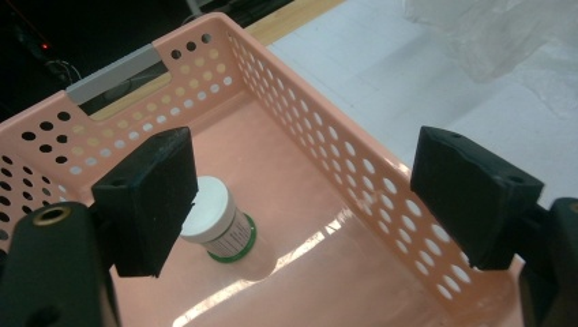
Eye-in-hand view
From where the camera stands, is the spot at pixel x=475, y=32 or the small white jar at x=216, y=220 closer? The small white jar at x=216, y=220.
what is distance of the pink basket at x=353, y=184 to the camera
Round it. 0.19 m.
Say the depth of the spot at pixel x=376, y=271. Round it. 0.18 m.
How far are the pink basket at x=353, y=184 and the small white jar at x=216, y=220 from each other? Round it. 0.09 m.
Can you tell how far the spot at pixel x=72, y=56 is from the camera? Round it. 1.56 m.
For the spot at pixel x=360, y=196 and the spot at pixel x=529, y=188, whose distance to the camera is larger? The spot at pixel x=360, y=196.
